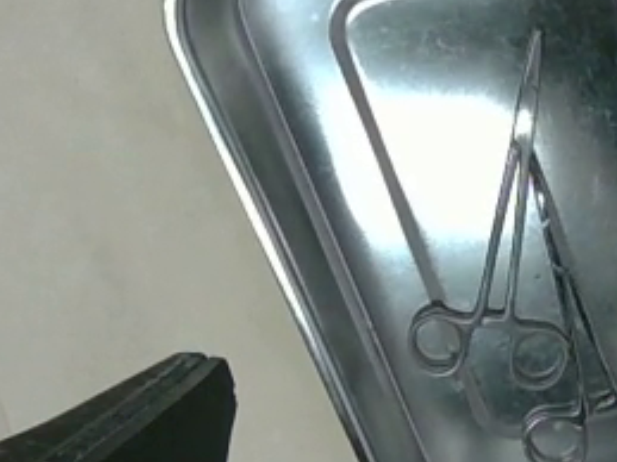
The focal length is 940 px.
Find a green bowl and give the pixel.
no green bowl in this image
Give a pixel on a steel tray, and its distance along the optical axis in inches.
x=439, y=55, 12 in
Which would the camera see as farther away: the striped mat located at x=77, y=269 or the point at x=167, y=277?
not in this picture
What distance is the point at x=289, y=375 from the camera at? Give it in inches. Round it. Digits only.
14
